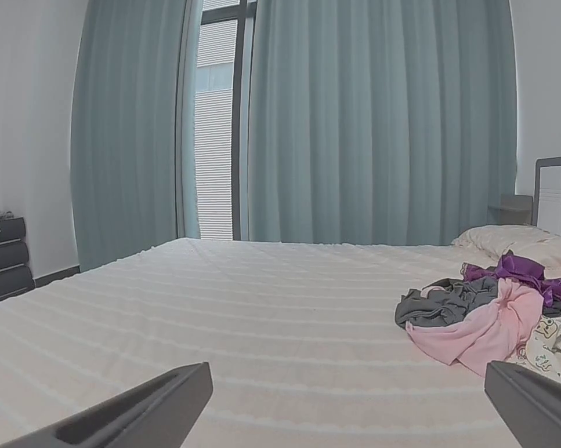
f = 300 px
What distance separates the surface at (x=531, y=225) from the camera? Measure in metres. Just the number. 1.24
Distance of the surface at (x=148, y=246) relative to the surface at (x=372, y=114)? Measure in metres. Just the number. 1.81
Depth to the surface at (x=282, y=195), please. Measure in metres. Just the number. 1.88
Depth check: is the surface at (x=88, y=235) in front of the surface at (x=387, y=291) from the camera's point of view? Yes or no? no
